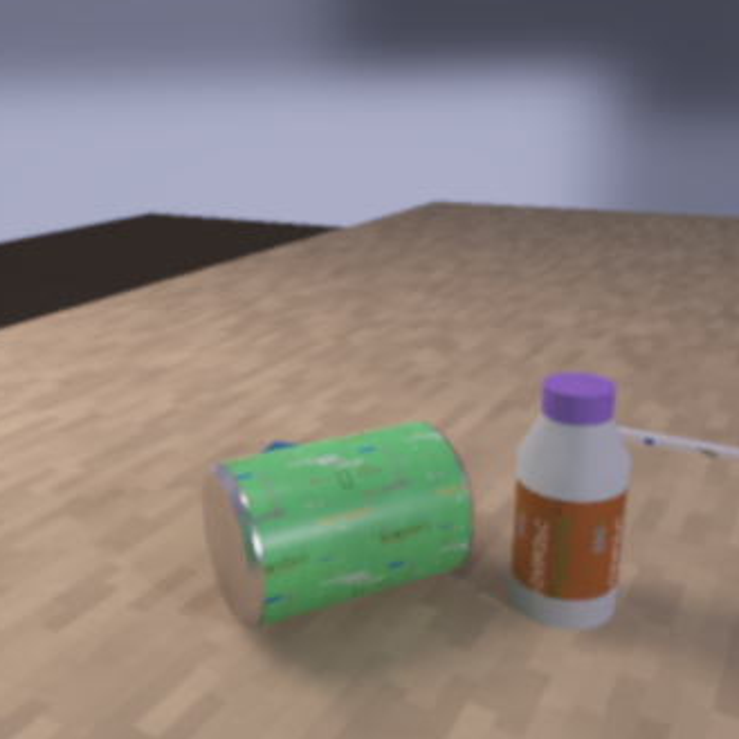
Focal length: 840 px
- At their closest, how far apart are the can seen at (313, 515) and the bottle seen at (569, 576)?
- roughly 0.7 inches
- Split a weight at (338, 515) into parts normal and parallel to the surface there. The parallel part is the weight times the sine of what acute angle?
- roughly 57°
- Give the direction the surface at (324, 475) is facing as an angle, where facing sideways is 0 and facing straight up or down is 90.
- roughly 64°
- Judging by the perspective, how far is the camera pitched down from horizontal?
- roughly 19°
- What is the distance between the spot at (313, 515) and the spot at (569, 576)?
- roughly 4.5 inches
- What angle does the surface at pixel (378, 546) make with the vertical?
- roughly 5°
